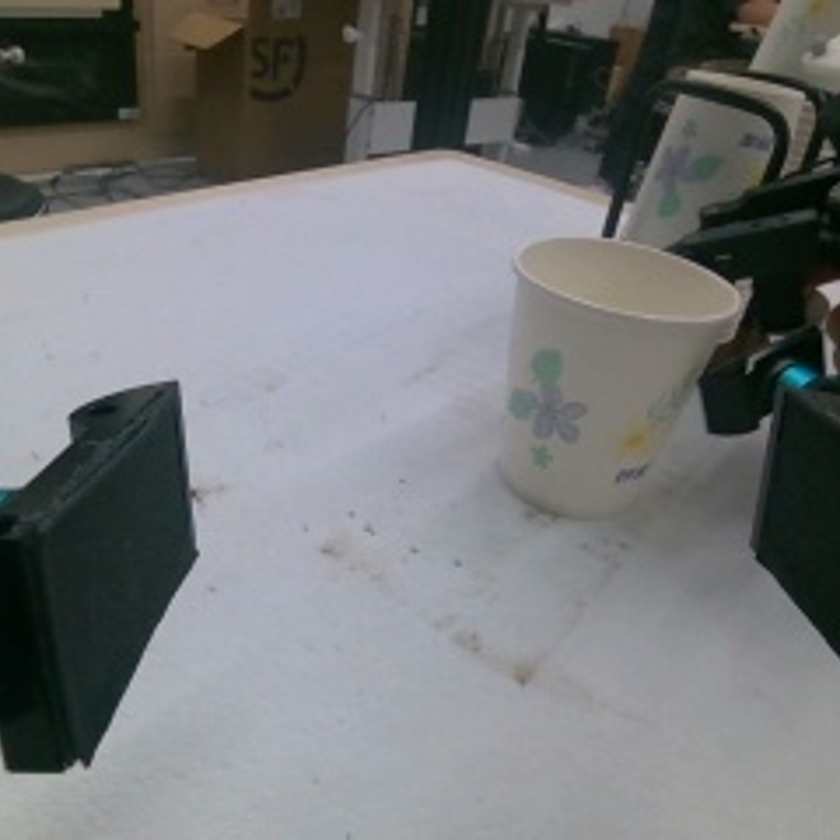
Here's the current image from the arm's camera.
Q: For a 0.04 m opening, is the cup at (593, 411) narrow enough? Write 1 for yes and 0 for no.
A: 0
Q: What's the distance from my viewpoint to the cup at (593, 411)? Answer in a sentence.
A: The cup at (593, 411) sits about 0.241 m away.
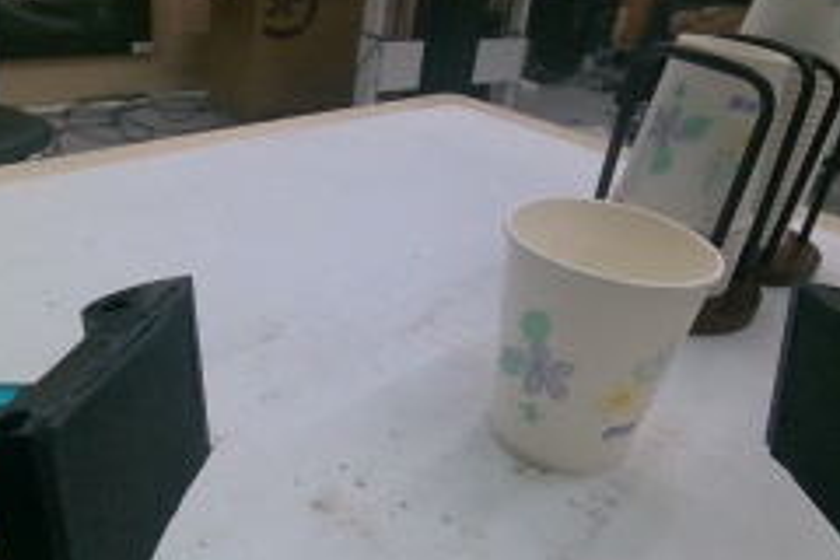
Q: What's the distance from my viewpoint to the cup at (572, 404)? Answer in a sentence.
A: The cup at (572, 404) sits about 0.256 m away.
